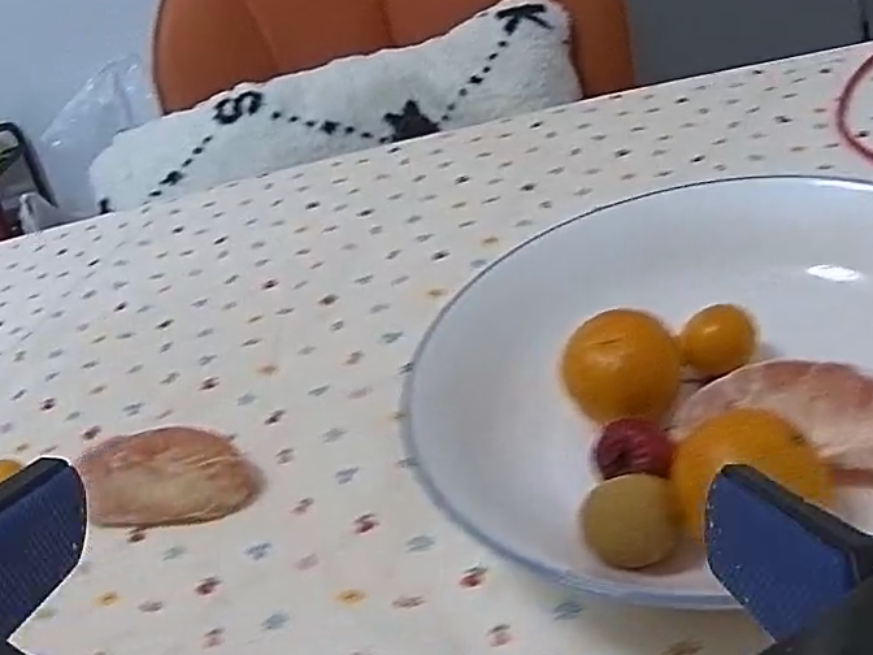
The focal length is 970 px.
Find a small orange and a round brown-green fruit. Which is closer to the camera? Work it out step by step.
Small orange: at (619, 367), depth ≈ 28.8 cm
Round brown-green fruit: at (625, 519), depth ≈ 24.1 cm
Comparison: 24.1 < 28.8
Closer: round brown-green fruit
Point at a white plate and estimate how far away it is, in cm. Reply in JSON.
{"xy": [864, 273], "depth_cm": 31.5}
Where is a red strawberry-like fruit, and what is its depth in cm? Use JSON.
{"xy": [633, 443], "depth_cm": 26.5}
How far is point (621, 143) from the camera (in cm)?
51.1
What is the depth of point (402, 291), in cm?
43.5
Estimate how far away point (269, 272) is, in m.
0.492
